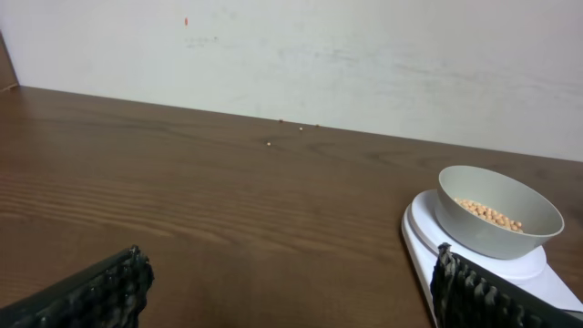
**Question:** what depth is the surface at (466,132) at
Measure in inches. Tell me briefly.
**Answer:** The surface at (466,132) has a depth from the camera of 24.6 in.

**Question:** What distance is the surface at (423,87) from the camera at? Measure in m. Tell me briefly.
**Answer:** From the viewpoint of this photo, the surface at (423,87) is 0.573 m away.

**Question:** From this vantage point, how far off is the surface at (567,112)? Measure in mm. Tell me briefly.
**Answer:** From the viewpoint of this photo, the surface at (567,112) is 602 mm away.

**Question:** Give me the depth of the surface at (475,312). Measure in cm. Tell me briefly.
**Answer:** The camera sees the surface at (475,312) at a depth of 7.6 cm.

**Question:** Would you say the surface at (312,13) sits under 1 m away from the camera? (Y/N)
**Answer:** Y.

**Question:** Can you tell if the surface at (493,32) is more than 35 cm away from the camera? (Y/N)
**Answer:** Y.

